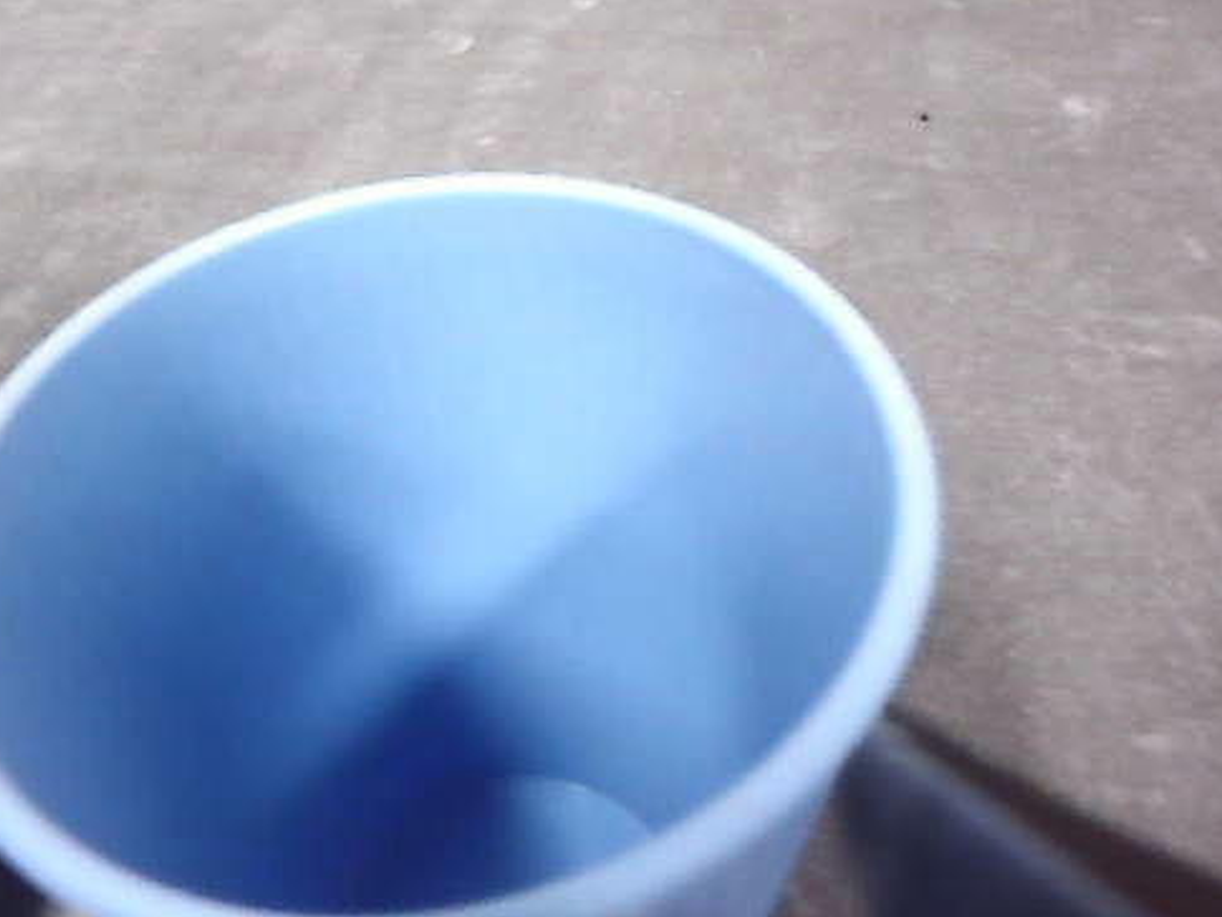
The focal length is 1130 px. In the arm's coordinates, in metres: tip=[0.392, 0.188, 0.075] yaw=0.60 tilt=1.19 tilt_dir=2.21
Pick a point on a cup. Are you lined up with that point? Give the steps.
Cup: pixel (420, 572)
Where the gripper would land if lowered straight down: (490, 907)
Gap right in the picture ≈ -0.006 m
Gap up in the picture ≈ 0.020 m
Picture right, in the arm's axes = (cos(yaw), sin(yaw)) = (cos(0.60), sin(0.60)) = (0.825, 0.565)
Picture up, in the arm's axes = (-sin(yaw), cos(yaw)) = (-0.565, 0.825)
Move = gap right * picture right + gap up * picture up = -0.006 * (0.825, 0.565) + 0.020 * (-0.565, 0.825) = (-0.016, 0.013) m
New position = tip + move = (0.392, 0.188) + (-0.016, 0.013) = (0.376, 0.201) m
Length of the move = sqrt((-0.016)^2 + 0.013^2) = 0.021 m
Lined up (within 0.02 m)? 0.021 >= 0.02, so no
